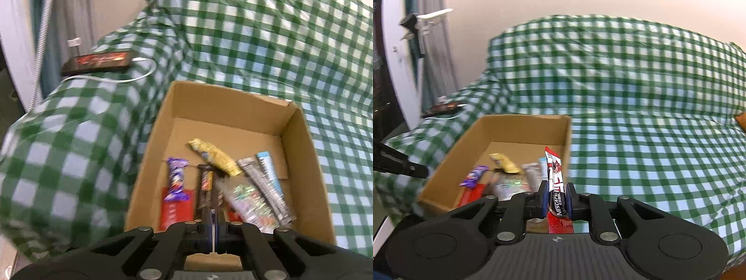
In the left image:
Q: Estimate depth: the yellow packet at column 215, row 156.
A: 40.5 cm.
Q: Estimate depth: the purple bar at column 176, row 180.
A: 35.5 cm.
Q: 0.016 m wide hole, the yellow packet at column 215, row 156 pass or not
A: No.
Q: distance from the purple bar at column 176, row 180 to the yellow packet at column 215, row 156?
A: 9.3 cm.
